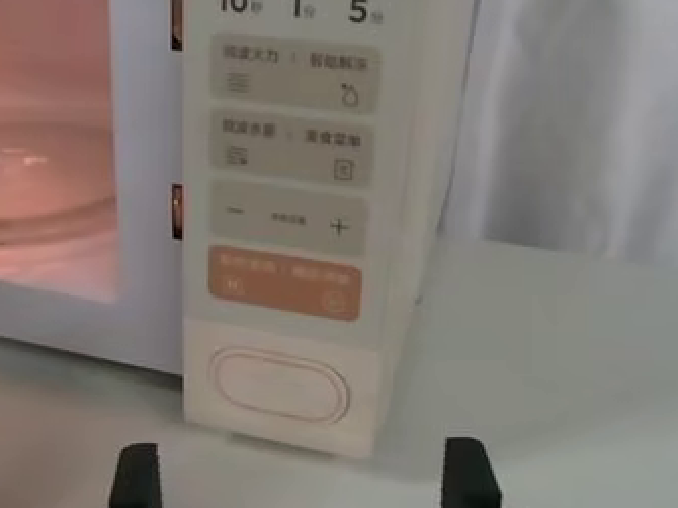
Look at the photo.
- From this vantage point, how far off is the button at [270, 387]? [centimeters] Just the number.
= 32.0
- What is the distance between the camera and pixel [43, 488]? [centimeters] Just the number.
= 31.3
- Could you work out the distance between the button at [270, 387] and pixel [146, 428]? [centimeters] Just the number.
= 6.9
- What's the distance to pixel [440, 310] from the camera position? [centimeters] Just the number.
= 46.5
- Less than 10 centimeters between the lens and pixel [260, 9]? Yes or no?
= No
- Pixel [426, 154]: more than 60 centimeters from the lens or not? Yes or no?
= No
